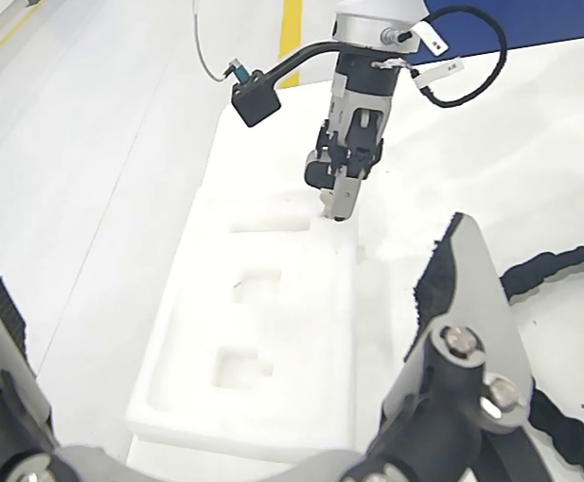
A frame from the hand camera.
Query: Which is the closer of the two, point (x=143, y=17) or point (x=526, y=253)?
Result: Point (x=526, y=253) is nearer the lens.
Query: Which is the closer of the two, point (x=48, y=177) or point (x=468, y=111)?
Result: Point (x=468, y=111) is nearer the lens.
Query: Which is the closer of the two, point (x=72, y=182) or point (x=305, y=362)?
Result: Point (x=305, y=362) is nearer the lens.
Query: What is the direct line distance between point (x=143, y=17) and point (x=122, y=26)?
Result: Close to 0.15 meters.
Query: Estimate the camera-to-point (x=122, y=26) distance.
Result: 2.72 meters from the camera.
